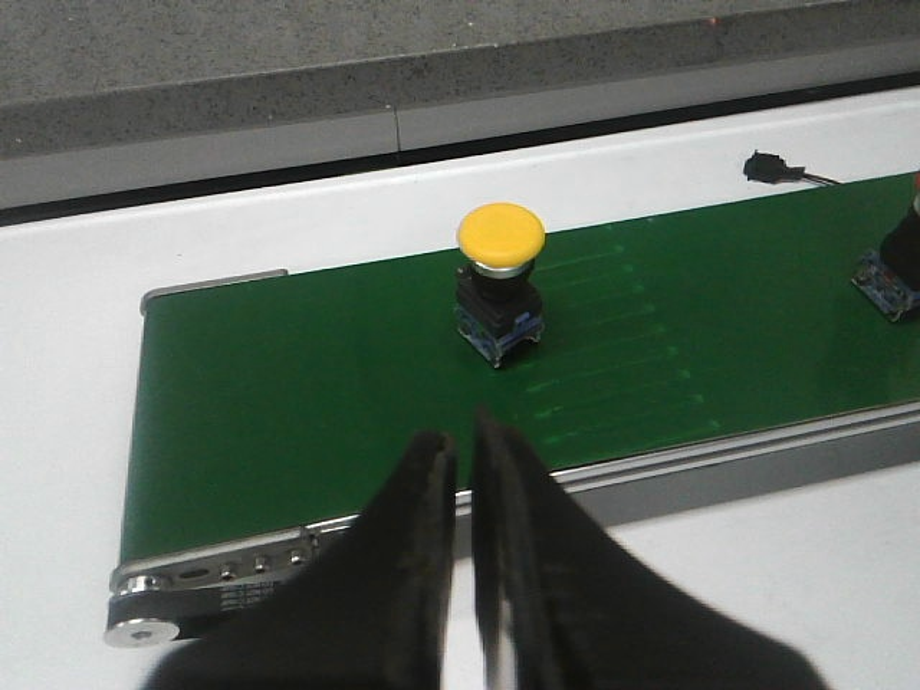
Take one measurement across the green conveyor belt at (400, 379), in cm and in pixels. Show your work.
True size ≈ 37.1 cm
Endpoints: (133, 430), (859, 294)
Size in the image = sqrt((859 - 133)^2 + (430 - 294)^2) = 739 px
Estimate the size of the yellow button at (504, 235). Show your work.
True size ≈ 3.7 cm
Endpoints: (457, 235), (544, 235)
Size in the image = 544 - 457 = 87 px
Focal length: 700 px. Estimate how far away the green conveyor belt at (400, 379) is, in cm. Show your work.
Depth = focal length * true size / size in the image = 700 * 37.1 / 739 = 35.1 cm
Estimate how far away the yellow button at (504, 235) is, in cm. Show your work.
Depth = focal length * true size / size in the image = 700 * 3.7 / 87 = 29.8 cm
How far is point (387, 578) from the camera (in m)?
0.072
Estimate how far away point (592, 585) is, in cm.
7.1
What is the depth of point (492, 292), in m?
0.317
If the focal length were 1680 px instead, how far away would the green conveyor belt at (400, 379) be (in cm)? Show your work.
Depth = focal length * true size / size in the image = 1680 * 37.1 / 739 = 84.3 cm
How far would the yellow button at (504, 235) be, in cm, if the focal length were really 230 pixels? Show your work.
Depth = focal length * true size / size in the image = 230 * 3.7 / 87 = 9.8 cm
